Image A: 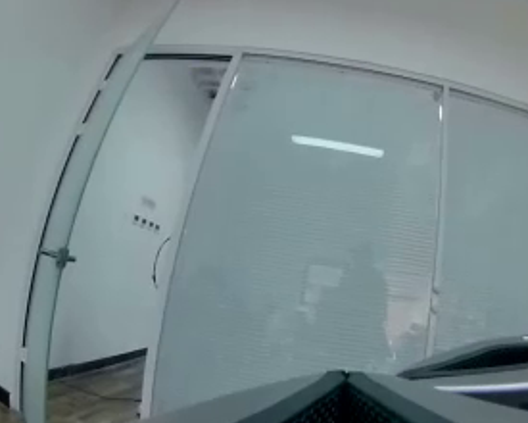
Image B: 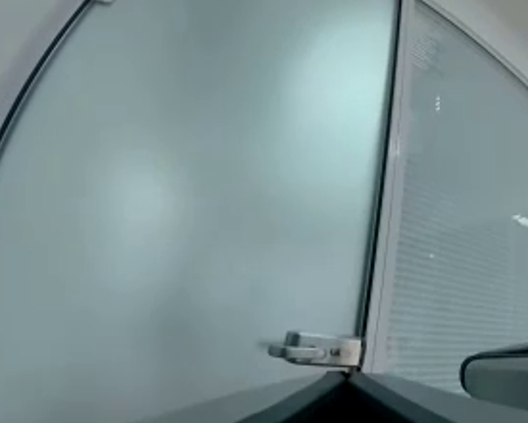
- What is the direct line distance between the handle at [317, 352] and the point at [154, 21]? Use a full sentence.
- distance from the handle at [317, 352] to the point at [154, 21] is roughly 0.86 meters
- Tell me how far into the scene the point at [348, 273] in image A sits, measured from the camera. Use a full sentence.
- The distance between the lens and the point at [348, 273] in image A is 1.17 meters.
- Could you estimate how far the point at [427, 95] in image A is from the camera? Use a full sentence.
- Relative to the camera, the point at [427, 95] in image A sits at a depth of 1.34 meters.
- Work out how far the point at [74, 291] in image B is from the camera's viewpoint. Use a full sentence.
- The camera is separated from the point at [74, 291] in image B by 0.52 meters.
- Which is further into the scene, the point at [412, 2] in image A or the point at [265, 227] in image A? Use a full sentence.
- From the camera's viewpoint, the farther of the point at [412, 2] in image A and the point at [265, 227] in image A is the point at [412, 2] in image A.
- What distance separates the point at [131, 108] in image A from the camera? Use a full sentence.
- The z-distance from the camera to the point at [131, 108] in image A is 1.74 meters.
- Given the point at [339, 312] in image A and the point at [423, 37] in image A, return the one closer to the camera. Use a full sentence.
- Between the point at [339, 312] in image A and the point at [423, 37] in image A, the one that comes first in depth is the point at [339, 312] in image A.
